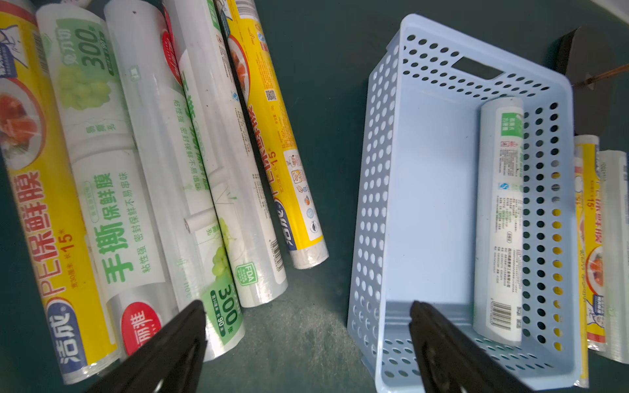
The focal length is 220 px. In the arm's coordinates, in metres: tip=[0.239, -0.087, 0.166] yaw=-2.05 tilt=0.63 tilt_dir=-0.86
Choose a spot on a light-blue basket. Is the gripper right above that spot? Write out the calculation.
Light-blue basket: pixel (416, 217)
Going straight down, the gripper lands at: (280, 263)
Error right in the picture ≈ 0.186 m
Error up in the picture ≈ 0.040 m
Picture right, in the arm's axes = (cos(yaw), sin(yaw)) = (cos(-2.05), sin(-2.05)) = (-0.461, -0.887)
Picture up, in the arm's axes = (-sin(yaw), cos(yaw)) = (0.887, -0.461)
Move = error right × picture right + error up × picture up = 0.186 × (-0.461, -0.887) + 0.040 × (0.887, -0.461) = (-0.050, -0.183) m
Target = tip + move = (0.239, -0.087) + (-0.050, -0.183) = (0.189, -0.270) m
Distance to move = √((-0.050)² + (-0.183)²) = 0.190 m
Lined up (within 0.02 m)? 0.190 ≥ 0.02, so no
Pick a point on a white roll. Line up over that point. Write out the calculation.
White roll: pixel (501, 194)
Going straight down, the gripper lands at: (280, 263)
Error right in the picture ≈ 0.284 m
Error up in the picture ≈ 0.067 m
Picture right, in the arm's axes = (cos(yaw), sin(yaw)) = (cos(-2.05), sin(-2.05)) = (-0.461, -0.887)
Picture up, in the arm's axes = (-sin(yaw), cos(yaw)) = (0.887, -0.461)
Move = error right × picture right + error up × picture up = 0.284 × (-0.461, -0.887) + 0.067 × (0.887, -0.461) = (-0.071, -0.283) m
Target = tip + move = (0.239, -0.087) + (-0.071, -0.283) = (0.168, -0.370) m
Distance to move = √((-0.071)² + (-0.283)²) = 0.292 m
Lined up before the move (within 0.02 m)? 0.292 ≥ 0.02, so no
